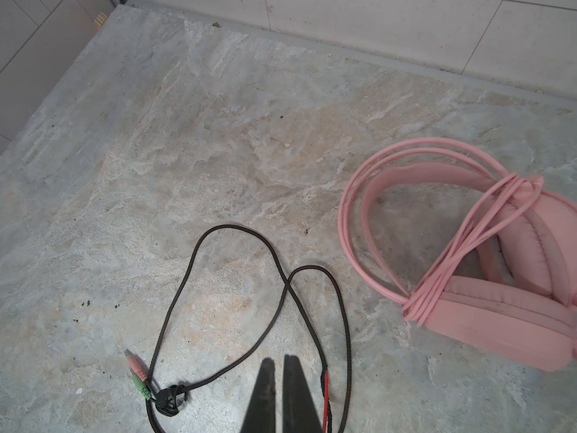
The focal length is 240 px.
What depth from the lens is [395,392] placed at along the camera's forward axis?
24.8 centimetres

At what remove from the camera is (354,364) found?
261 mm

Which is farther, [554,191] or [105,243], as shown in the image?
[105,243]

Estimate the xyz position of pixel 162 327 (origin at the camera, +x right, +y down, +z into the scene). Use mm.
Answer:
(-162, 134, 300)

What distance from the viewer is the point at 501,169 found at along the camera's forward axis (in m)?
0.245

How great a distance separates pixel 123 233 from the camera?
359mm

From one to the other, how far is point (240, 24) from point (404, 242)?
18.87 inches

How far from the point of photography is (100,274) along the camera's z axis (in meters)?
0.342

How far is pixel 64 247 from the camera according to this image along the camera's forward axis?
36.6 centimetres

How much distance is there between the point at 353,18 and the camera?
0.401 meters

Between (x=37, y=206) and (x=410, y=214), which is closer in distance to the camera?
(x=410, y=214)

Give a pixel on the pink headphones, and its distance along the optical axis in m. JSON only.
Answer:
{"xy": [490, 262], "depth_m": 0.260}

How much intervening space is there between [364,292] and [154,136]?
15.84 inches

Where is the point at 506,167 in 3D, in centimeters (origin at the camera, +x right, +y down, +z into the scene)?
(26.7, -5.5, 31.3)

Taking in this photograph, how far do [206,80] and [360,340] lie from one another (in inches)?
17.89

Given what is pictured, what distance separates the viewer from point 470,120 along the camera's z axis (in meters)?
0.341

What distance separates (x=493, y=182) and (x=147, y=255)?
422 millimetres

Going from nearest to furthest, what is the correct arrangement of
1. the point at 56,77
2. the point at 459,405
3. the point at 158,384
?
the point at 459,405 < the point at 158,384 < the point at 56,77
